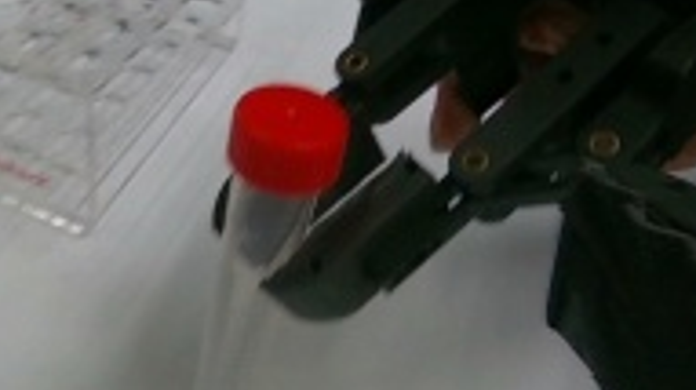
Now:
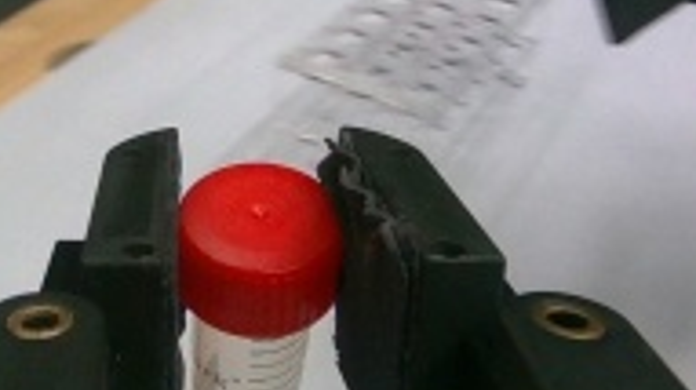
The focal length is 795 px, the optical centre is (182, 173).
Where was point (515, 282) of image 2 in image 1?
[208, 280]
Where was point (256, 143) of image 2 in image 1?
out of view
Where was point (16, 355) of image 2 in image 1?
on the gripper
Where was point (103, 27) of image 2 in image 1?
out of view
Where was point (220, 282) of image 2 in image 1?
on the gripper
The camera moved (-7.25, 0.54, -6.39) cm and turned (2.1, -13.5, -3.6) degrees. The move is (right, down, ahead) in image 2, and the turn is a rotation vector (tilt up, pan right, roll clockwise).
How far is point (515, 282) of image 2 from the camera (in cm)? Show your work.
In image 1: (208, 280)
Lens distortion: small
Corrected for the turn = (208, 280) rotated by (-2.1, 13.5, 3.6) degrees = (393, 322)
Shift in x = 393 − 515 = -122 px
Pixels from centre = 393 − 182 = 211 px
Depth = (focal length × move right − pixels from centre × move ahead) ÷ shift = (795 × (-7.25) − 211 × (-6.39)) ÷ (-122) = (-5763.75 − (-1348.29)) ÷ (-122) = -4415.46 ÷ (-122) = 36.2 cm
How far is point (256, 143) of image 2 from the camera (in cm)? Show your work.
In image 1: out of view, so can't triangulate
Depth ≈ 43.9 cm
